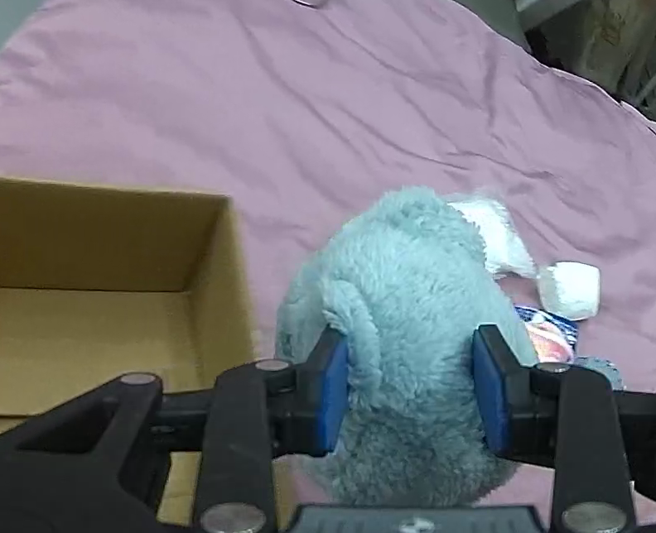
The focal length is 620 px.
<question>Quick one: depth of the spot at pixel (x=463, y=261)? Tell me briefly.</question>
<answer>From the lens, the spot at pixel (x=463, y=261) is about 15.7 cm away.</answer>
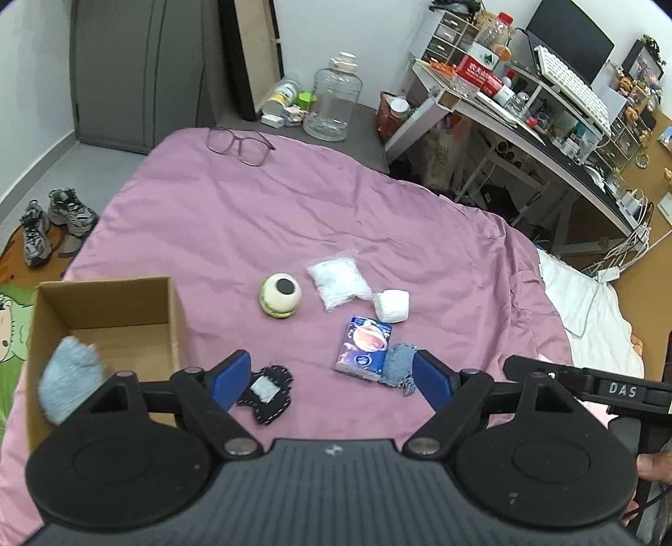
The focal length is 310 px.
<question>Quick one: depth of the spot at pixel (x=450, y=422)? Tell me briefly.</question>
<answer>From the lens, the spot at pixel (x=450, y=422) is about 6.8 cm away.</answer>
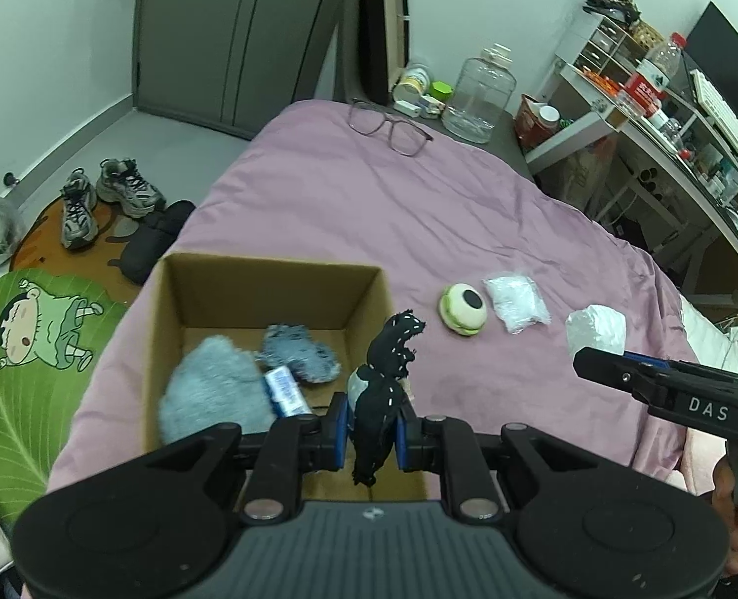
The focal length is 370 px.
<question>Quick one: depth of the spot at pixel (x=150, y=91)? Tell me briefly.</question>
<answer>From the lens, the spot at pixel (x=150, y=91) is about 112.0 cm away.</answer>
